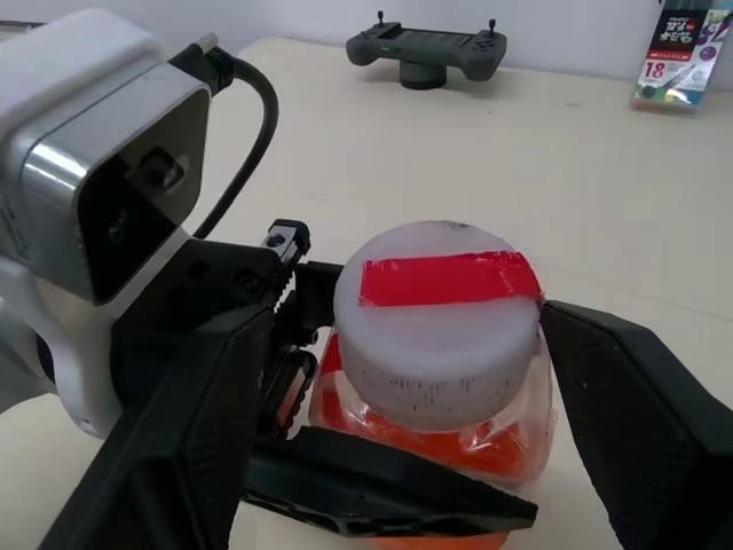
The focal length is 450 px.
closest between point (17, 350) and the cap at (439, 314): the cap at (439, 314)
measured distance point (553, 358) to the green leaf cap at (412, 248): can't see any green leaf cap
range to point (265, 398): 135mm
